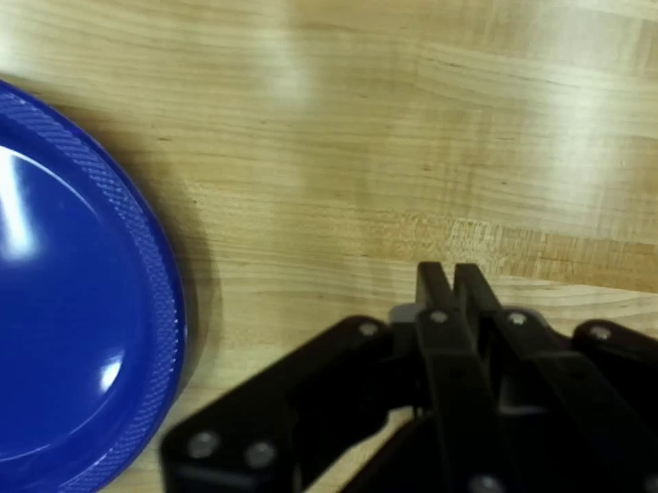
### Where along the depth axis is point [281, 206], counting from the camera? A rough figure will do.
Maybe 25cm.

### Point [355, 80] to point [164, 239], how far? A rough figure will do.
I'd say 11cm.

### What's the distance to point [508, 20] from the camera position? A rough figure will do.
Roughly 23cm.

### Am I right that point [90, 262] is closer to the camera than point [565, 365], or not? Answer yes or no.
No

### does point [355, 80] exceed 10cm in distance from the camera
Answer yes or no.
Yes

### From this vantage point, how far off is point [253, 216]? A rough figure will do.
It's 25cm away.

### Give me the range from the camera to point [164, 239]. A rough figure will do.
That's 23cm.

